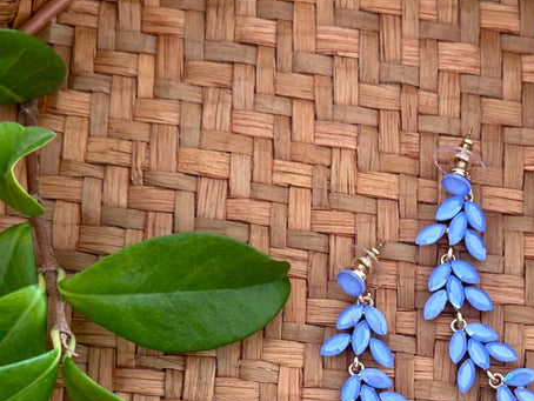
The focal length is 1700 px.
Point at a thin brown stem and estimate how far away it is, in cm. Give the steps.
Position in the image: (46, 244)
Endpoints: (22, 105), (65, 349)
Apparent span = √((65 − 22)² + (349 − 105)²) = 248 px
Actual span ≈ 5.9 cm
Distance from the camera = focal length × actual span ÷ apparent span = 1700 × 5.9 ÷ 248 = 40.4 cm
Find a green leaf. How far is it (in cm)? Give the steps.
Position in the image: (182, 292)
Endpoints: (62, 294), (288, 289)
Apparent span = √((288 − 62)² + (294 − 289)²) = 226 px
Actual span ≈ 5.2 cm
Distance from the camera = focal length × actual span ÷ apparent span = 1700 × 5.2 ÷ 226 = 39.1 cm
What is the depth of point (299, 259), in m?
0.419
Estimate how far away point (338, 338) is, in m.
0.412
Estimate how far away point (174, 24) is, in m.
0.425
